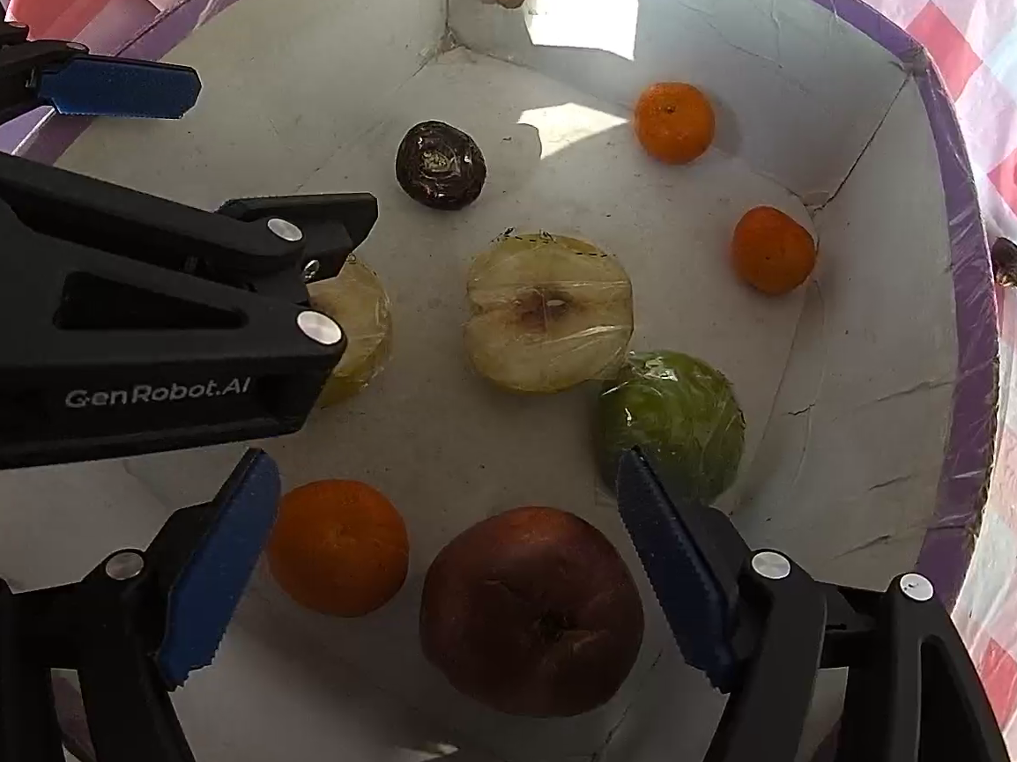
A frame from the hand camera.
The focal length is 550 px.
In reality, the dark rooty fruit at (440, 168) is 4cm wide.
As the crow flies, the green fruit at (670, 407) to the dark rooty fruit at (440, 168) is 13cm.
